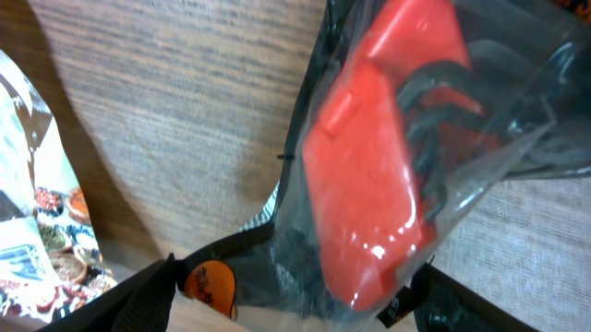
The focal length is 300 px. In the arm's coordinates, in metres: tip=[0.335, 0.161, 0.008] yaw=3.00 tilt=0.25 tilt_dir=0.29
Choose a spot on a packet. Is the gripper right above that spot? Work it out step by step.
Packet: pixel (56, 277)
Spot straight below the gripper: (292, 274)
Gap right in the picture ≈ -0.102 m
Gap up in the picture ≈ -0.028 m
Picture right, in the arm's axes = (cos(yaw), sin(yaw)) = (cos(3.00), sin(3.00)) = (-0.990, 0.141)
Picture up, in the arm's axes = (-sin(yaw), cos(yaw)) = (-0.141, -0.990)
Move = gap right · picture right + gap up · picture up = -0.102 · (-0.990, 0.141) + (-0.028) · (-0.141, -0.990) = (0.105, 0.013) m
Goal = tip + move = (0.335, 0.161) + (0.105, 0.013) = (0.440, 0.174) m
Distance to move = √(0.105² + 0.013²) = 0.106 m
Lined up (within 0.02 m)? 0.106 ≥ 0.02, so no
